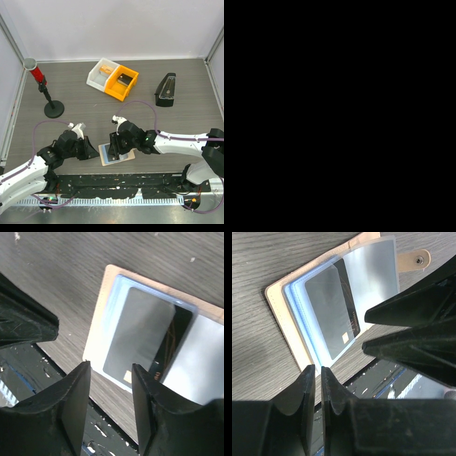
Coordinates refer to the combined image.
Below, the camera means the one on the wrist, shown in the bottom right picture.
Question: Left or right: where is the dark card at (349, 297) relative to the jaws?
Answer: Right.

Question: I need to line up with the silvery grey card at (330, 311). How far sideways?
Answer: 13 millimetres to the right.

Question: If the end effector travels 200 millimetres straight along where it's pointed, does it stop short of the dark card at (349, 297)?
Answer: No.

